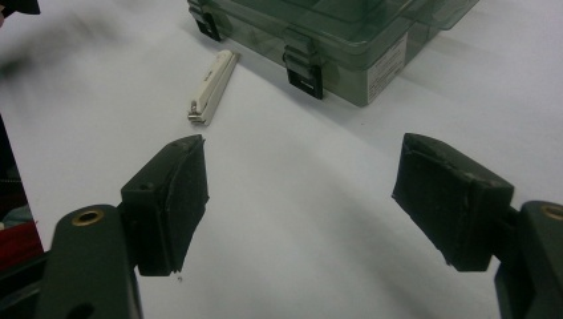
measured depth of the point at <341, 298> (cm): 12.1
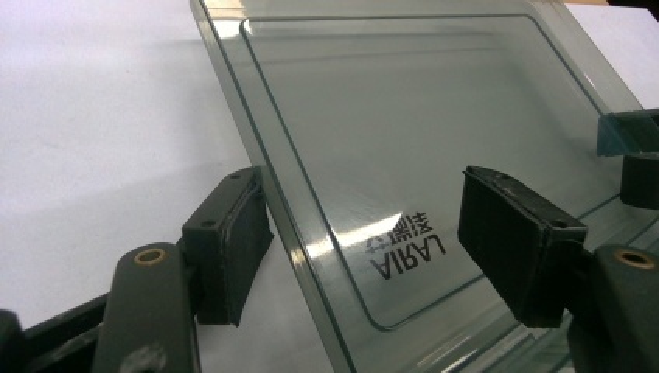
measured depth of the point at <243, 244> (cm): 7.4
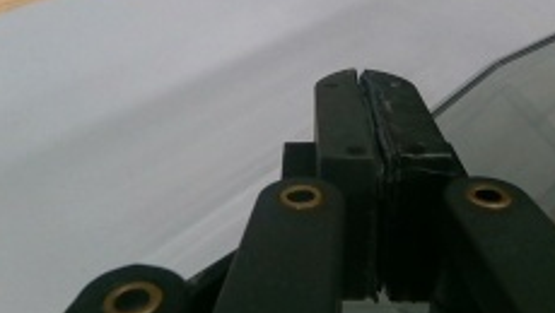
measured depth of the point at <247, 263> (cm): 6.4
